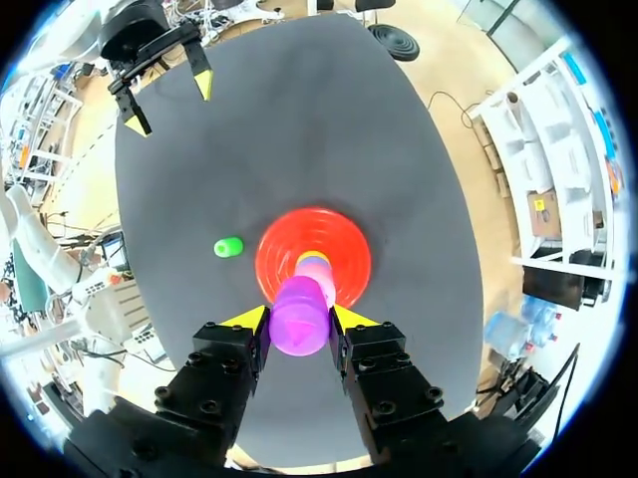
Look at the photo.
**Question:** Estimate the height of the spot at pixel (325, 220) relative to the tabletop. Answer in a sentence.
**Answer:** Measured up from the tabletop, the spot at pixel (325, 220) is at 0.8 inches.

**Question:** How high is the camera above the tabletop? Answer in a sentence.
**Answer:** The camera is 12.4 inches above the tabletop.

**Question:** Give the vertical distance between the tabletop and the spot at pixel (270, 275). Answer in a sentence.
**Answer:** Measured up from the tabletop, the spot at pixel (270, 275) is at 0.9 inches.

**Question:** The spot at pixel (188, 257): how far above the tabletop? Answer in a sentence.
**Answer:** Relative to the tabletop, the height of the spot at pixel (188, 257) is 0.0 inches.

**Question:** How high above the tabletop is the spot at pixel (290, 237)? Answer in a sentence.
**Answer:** Measured up from the tabletop, the spot at pixel (290, 237) is at 0.8 inches.

